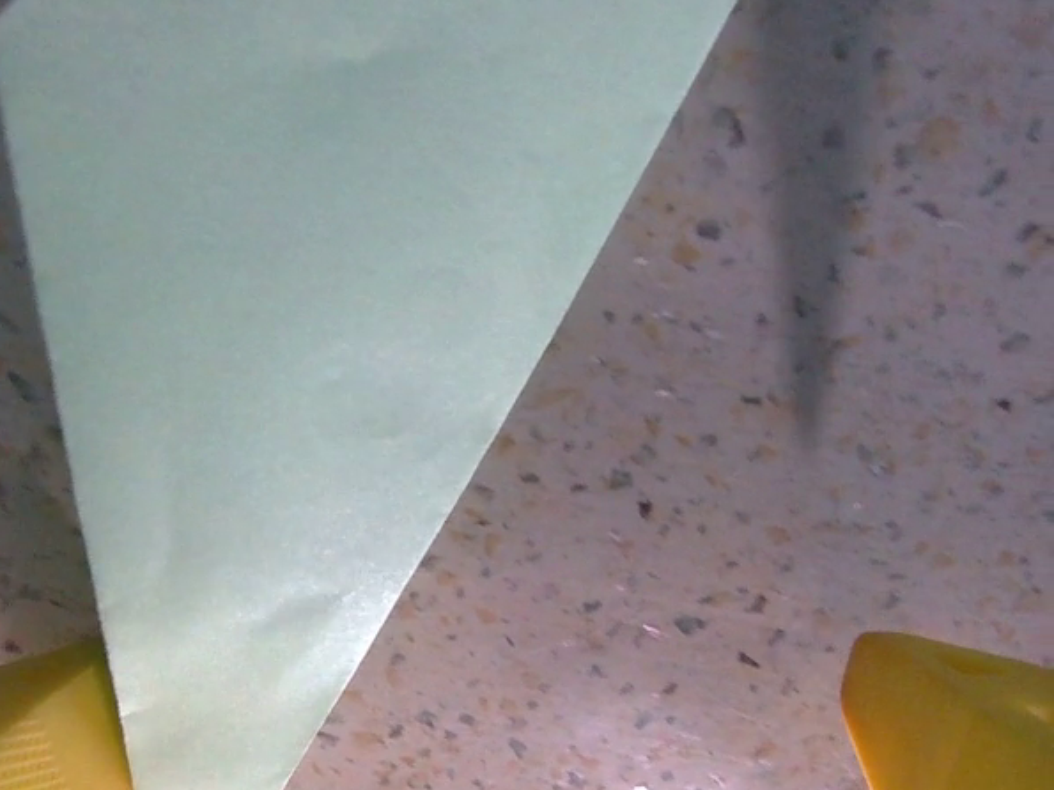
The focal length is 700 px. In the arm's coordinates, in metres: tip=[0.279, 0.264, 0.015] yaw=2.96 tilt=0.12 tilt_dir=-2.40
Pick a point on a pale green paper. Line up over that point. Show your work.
Pale green paper: at (323, 204)
Where the gripper would land: (497, 648)
Error right in the image ≈ -0.018 m
Error up in the image ≈ 0.061 m
Image right, in the arm's axes = (cos(yaw), sin(yaw)) = (cos(2.96), sin(2.96)) = (-0.984, 0.181)
Image up, in the arm's axes = (-sin(yaw), cos(yaw)) = (-0.181, -0.984)
Move = error right * image right + error up * image up = -0.018 * (-0.984, 0.181) + 0.061 * (-0.181, -0.984) = (0.007, -0.063) m
New position = tip + move = (0.279, 0.264) + (0.007, -0.063) = (0.286, 0.201) m
Length of the move = sqrt(0.007^2 + (-0.063)^2) = 0.063 m
Already lined up (within 0.02 m)? 0.063 >= 0.02, so no
